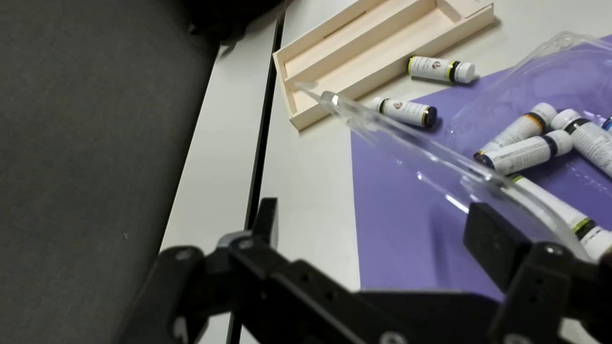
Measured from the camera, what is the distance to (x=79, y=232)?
1.508 feet

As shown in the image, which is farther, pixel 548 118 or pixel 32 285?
pixel 32 285

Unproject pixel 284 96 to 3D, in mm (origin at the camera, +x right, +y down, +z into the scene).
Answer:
(-36, -117, 527)

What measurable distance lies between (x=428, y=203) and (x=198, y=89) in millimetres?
549

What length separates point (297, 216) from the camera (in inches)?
16.85

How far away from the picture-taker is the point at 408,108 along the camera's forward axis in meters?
0.40

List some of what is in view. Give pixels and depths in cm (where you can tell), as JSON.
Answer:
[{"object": "lid", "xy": [421, 148]}, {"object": "wooden tray", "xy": [354, 88], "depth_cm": 47.1}, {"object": "grey partition", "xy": [95, 120], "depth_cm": 51.3}]

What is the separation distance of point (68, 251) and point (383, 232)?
39.0 cm

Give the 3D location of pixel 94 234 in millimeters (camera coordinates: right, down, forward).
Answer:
(-288, 83, 475)

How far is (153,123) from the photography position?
0.60 meters

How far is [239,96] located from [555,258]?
0.59 meters

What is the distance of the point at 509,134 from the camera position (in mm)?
316

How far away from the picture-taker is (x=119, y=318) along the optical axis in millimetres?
480

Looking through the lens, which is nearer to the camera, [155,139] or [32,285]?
[32,285]

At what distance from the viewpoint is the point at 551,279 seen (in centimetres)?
9.3

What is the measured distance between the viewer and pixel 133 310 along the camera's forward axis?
0.284 feet

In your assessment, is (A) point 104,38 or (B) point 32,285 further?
(A) point 104,38
